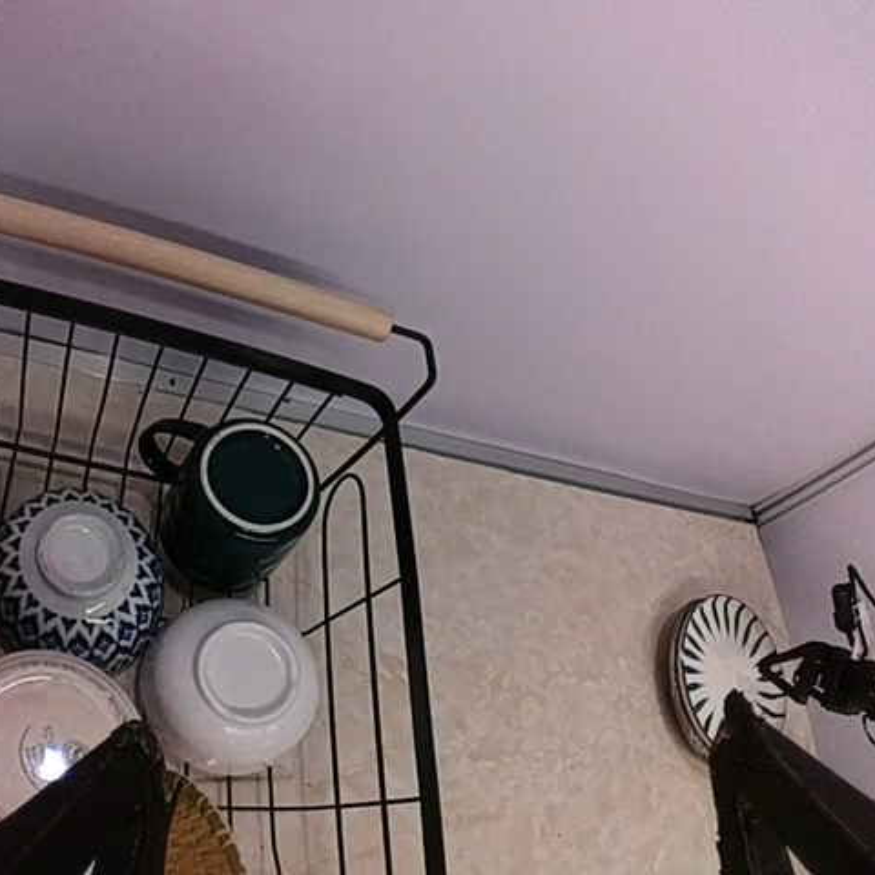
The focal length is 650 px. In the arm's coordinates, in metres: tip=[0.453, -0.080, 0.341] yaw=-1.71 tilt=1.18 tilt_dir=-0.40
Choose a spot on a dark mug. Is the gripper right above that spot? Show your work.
Dark mug: at (247, 487)
Going straight down, the gripper lands at: (138, 809)
Offset right in the image ~ 0.016 m
Offset up in the image ~ 0.176 m
Image right, in the arm's axes = (cos(yaw), sin(yaw)) = (cos(-1.71), sin(-1.71)) = (-0.139, -0.990)
Image up, in the arm's axes = (-sin(yaw), cos(yaw)) = (0.990, -0.139)
Move = offset right * image right + offset up * image up = 0.016 * (-0.139, -0.990) + 0.176 * (0.990, -0.139) = (0.172, -0.040) m
Goal = tip + move = (0.453, -0.080) + (0.172, -0.040) = (0.625, -0.120) m
Distance to move = sqrt(0.172**2 + (-0.040)**2) = 0.177 m
Lined up (within 0.02 m)? 0.177 >= 0.02, so no
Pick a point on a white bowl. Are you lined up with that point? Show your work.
White bowl: at (230, 673)
Going straight down, the gripper lands at: (138, 809)
Offset right in the image ~ 0.030 m
Offset up in the image ~ 0.080 m
Image right, in the arm's axes = (cos(yaw), sin(yaw)) = (cos(-1.71), sin(-1.71)) = (-0.139, -0.990)
Image up, in the arm's axes = (-sin(yaw), cos(yaw)) = (0.990, -0.139)
Move = offset right * image right + offset up * image up = 0.030 * (-0.139, -0.990) + 0.080 * (0.990, -0.139) = (0.075, -0.041) m
Goal = tip + move = (0.453, -0.080) + (0.075, -0.041) = (0.528, -0.121) m
Distance to move = sqrt(0.075**2 + (-0.041)**2) = 0.085 m
Lined up (within 0.02 m)? 0.085 >= 0.02, so no
